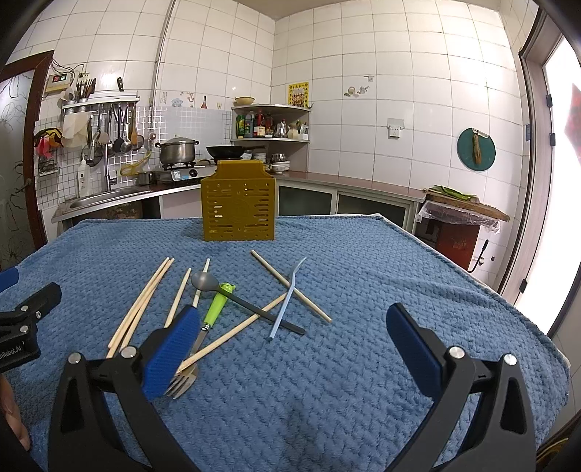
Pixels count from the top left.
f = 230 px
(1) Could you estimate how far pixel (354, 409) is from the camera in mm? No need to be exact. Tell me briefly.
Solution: 147 millimetres.
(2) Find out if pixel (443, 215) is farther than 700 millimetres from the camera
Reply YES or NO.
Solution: YES
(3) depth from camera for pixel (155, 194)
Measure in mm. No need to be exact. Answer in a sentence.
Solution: Pixel (155, 194) sits about 1313 millimetres away.
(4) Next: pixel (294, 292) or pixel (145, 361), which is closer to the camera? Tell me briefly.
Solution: Pixel (145, 361), it seems.
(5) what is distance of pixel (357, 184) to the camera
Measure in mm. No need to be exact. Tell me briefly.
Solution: 1759 millimetres or so.
